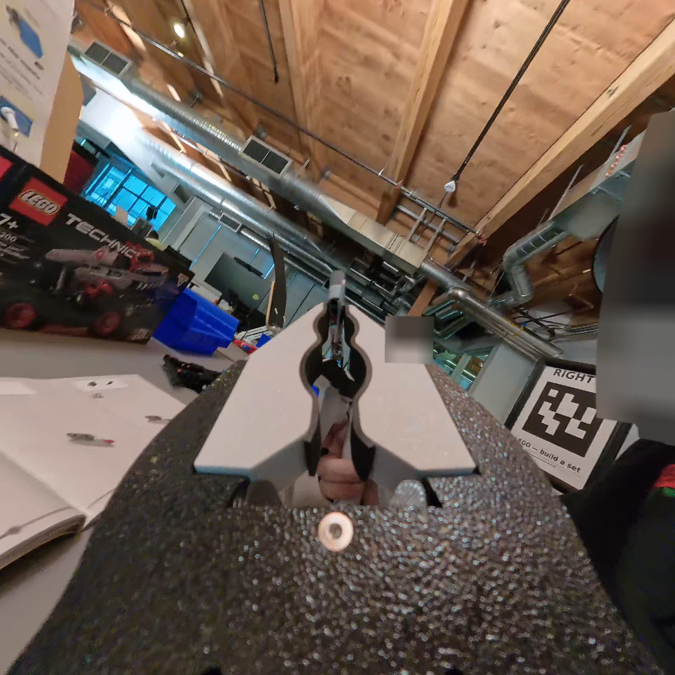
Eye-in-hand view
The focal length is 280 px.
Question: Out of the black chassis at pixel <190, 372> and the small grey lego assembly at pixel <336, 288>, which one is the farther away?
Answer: The black chassis.

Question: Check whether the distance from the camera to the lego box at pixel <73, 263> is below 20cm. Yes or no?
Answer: No.

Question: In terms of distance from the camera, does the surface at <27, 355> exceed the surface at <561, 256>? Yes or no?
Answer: No.

